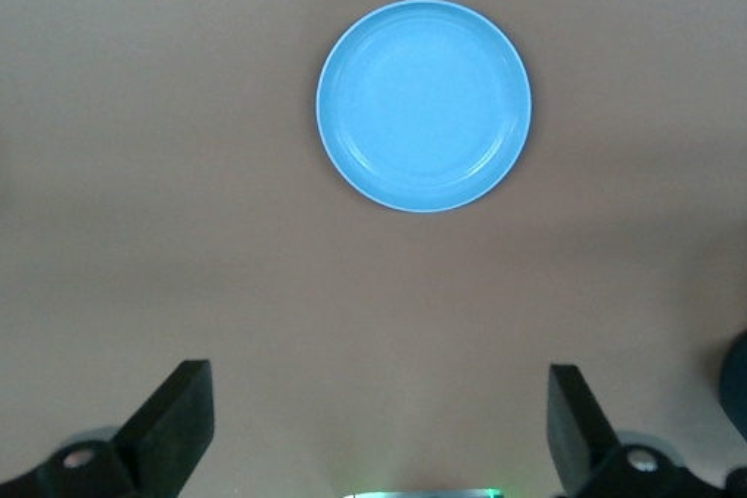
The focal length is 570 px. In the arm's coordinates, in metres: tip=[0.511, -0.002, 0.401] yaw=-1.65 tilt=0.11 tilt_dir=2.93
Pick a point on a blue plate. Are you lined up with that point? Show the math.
Blue plate: pixel (425, 95)
Where the gripper would land: (413, 141)
Error right in the picture ≈ 0.011 m
Error up in the picture ≈ 0.045 m
Picture right, in the arm's axes = (cos(yaw), sin(yaw)) = (cos(-1.65), sin(-1.65)) = (-0.079, -0.997)
Picture up, in the arm's axes = (-sin(yaw), cos(yaw)) = (0.997, -0.079)
Move = error right × picture right + error up × picture up = 0.011 × (-0.079, -0.997) + 0.045 × (0.997, -0.079) = (0.044, -0.015) m
Goal = tip + move = (0.511, -0.002) + (0.044, -0.015) = (0.555, -0.017) m
Distance to move = √(0.044² + (-0.015)²) = 0.046 m
Lined up (within 0.02 m)? 0.046 ≥ 0.02, so no
